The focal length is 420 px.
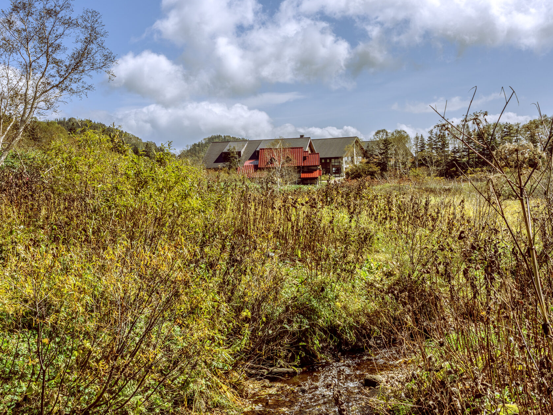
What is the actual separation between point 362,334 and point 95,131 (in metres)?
5.29

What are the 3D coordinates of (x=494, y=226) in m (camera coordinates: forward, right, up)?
(4.62, 2.44, -0.22)

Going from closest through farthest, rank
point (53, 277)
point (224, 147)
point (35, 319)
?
point (35, 319) < point (53, 277) < point (224, 147)

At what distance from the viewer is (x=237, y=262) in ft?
16.6

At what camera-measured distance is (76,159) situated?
6.48 metres

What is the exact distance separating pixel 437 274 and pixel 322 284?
1.79 metres

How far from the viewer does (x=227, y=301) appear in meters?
4.71

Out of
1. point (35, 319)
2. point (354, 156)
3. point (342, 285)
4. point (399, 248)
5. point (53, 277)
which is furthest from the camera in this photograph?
point (354, 156)

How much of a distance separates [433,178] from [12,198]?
51.0ft

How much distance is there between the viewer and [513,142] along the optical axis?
145 cm

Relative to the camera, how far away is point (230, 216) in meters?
7.76

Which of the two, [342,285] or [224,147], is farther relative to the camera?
[224,147]

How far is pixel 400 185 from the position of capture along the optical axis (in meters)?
15.5

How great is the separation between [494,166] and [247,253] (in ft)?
14.2

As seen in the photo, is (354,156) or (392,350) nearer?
(392,350)

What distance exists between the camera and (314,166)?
159 ft

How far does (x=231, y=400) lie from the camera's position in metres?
3.99

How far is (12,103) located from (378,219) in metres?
18.9

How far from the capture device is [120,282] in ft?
11.5

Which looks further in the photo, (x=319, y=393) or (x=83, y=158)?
(x=83, y=158)

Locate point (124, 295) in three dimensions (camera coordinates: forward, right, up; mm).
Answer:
(3480, -1273, -736)

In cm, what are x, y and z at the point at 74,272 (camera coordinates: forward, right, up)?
(417, -202, -65)

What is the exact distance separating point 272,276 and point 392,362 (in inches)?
66.7
